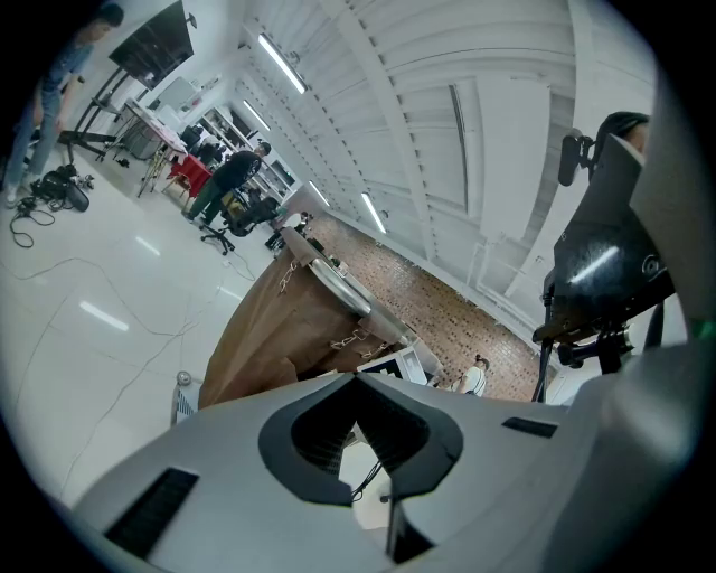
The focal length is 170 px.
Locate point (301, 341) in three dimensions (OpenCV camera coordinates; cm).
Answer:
(-8.7, 8.6, 23.8)

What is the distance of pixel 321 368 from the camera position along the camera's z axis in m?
0.283

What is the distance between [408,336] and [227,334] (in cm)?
49.7

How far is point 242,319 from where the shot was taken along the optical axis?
375mm

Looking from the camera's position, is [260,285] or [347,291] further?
[260,285]

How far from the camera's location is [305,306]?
229 millimetres

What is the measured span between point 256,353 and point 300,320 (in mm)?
87

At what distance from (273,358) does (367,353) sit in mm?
167

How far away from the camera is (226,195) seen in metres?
1.399

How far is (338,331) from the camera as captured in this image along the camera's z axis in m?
0.243

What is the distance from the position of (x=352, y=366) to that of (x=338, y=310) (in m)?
0.157

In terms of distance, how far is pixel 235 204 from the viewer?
1417mm

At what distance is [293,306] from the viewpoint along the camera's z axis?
0.230 metres

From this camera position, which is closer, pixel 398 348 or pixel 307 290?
pixel 307 290

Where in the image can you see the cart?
[269,335]

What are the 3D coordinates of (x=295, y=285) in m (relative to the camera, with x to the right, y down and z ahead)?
(-0.092, 0.002, 0.235)

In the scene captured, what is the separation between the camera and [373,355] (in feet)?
1.056
